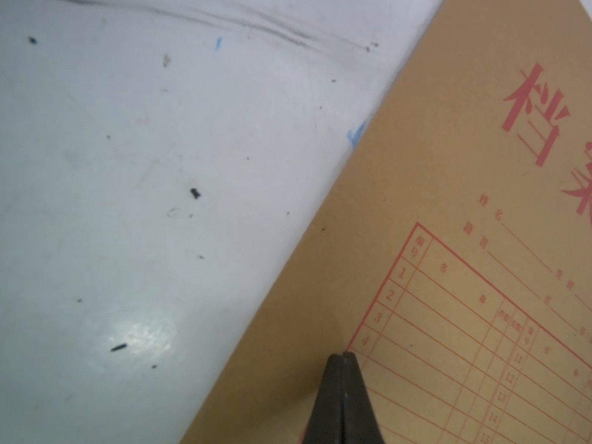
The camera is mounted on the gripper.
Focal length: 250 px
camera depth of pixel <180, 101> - 83 mm
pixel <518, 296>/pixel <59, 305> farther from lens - pixel <518, 296>
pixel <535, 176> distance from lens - 108 mm
